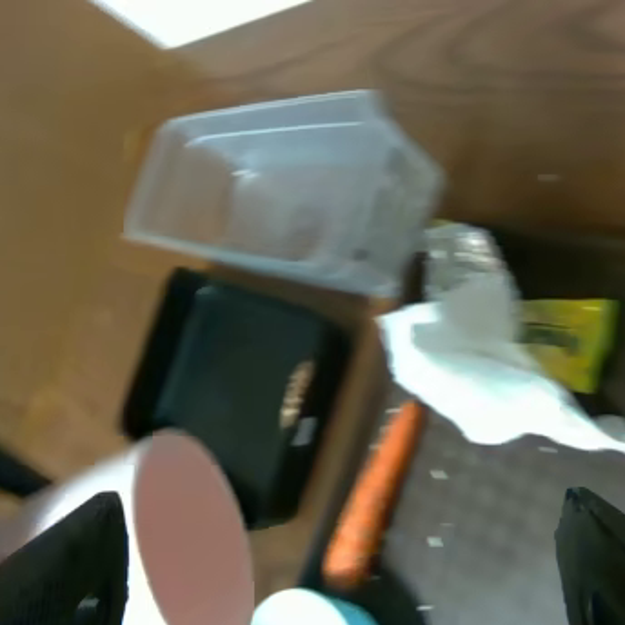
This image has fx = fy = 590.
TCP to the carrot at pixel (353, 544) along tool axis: 22.4 centimeters
